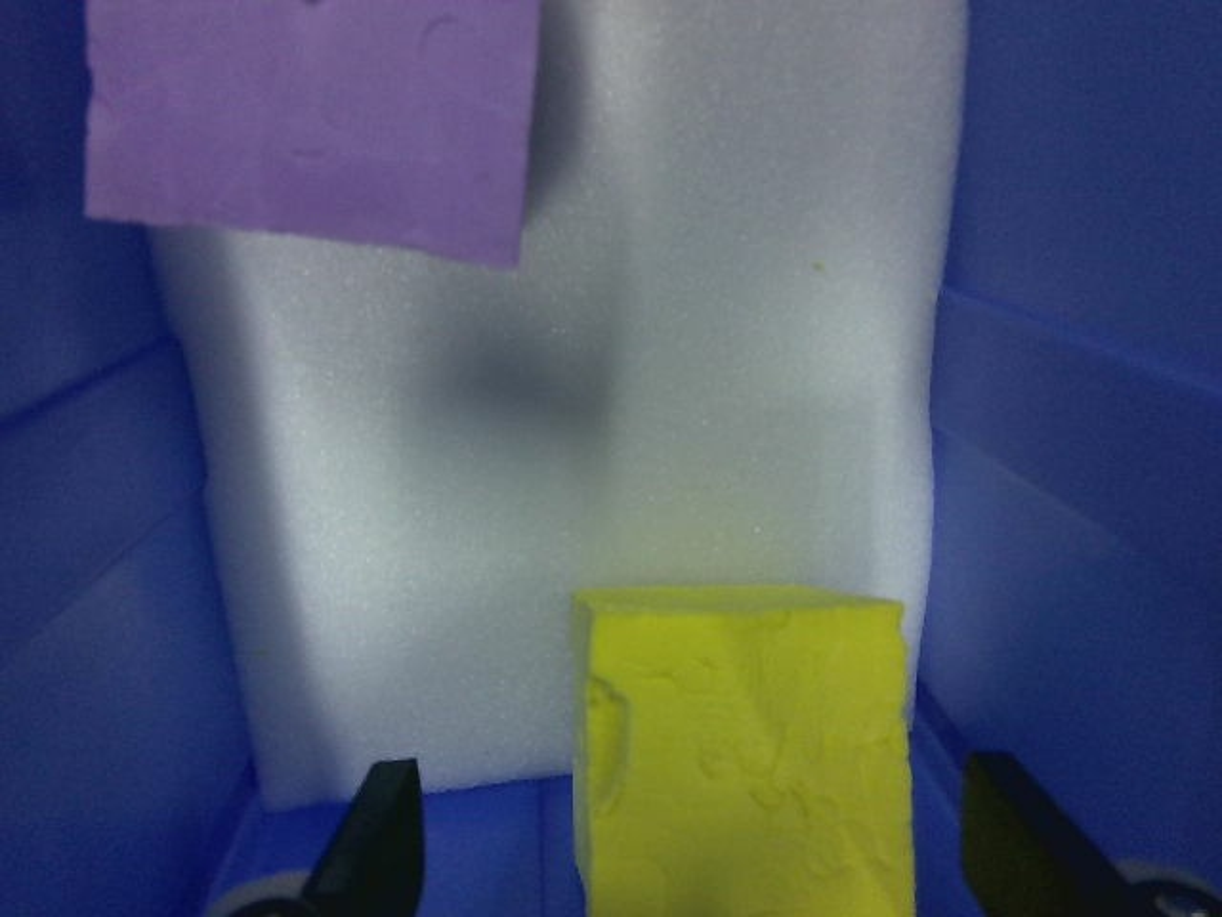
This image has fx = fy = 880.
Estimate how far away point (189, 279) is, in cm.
18.5
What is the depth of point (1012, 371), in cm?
17.4
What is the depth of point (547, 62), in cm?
17.9
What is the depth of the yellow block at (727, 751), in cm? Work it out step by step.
True size ~ 6.0 cm
Opposite edges: (581, 751), (907, 751)
Size in the image = 907 - 581 = 326 px
Depth = focal length * true size / size in the image = 880 * 6.0 / 326 = 16.2 cm
